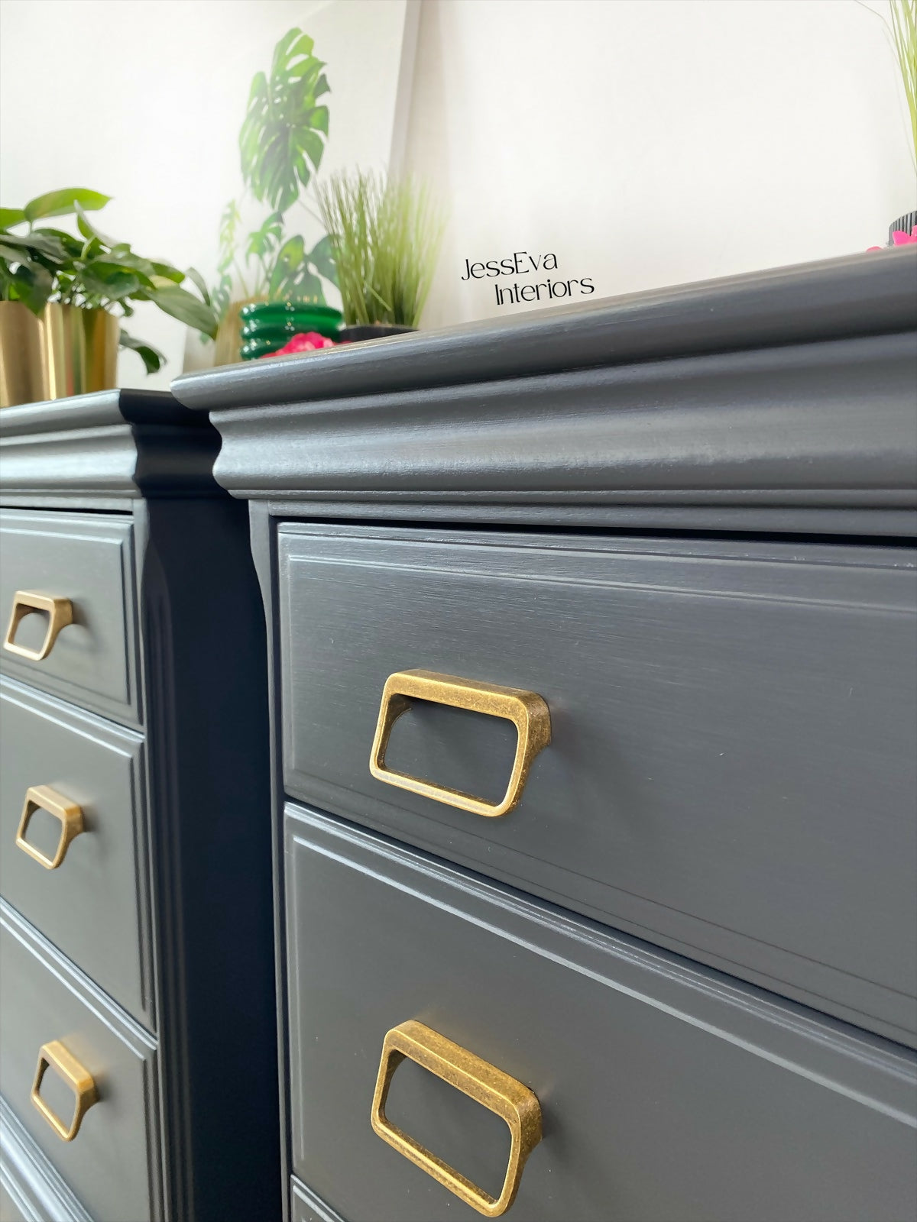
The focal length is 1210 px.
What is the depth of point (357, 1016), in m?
1.05
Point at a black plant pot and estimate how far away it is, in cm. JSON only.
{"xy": [371, 331], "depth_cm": 144.9}
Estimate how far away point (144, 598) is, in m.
1.23
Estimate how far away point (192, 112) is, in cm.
207.1
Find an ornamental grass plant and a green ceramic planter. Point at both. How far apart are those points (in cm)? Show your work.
Ornamental grass plant: pixel (382, 244), depth ≈ 150.0 cm
Green ceramic planter: pixel (289, 319), depth ≈ 152.1 cm
Gap across the image ≈ 14.7 cm
Depth gap = 152.1 - 150.0 = 2.1 cm
Straight-line distance = sqrt(gap across the image^2 + depth gap^2) = sqrt(14.7^2 + 2.1^2) = 14.8 cm
